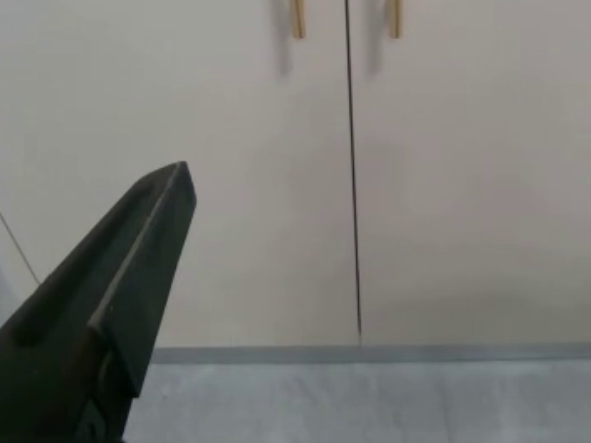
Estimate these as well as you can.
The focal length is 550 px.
Operator: how far is it the double cabinet doors seen at column 351, row 111 to the surface at column 368, row 415
(Unit: inches)
Robot: ~18.9 in
Operator: which is nearer, the surface at column 15, row 203 or the surface at column 546, row 163
Robot: the surface at column 546, row 163
Operator: Give me the depth of the double cabinet doors seen at column 351, row 111. (Unit: inches)
Robot: ~20.9 in
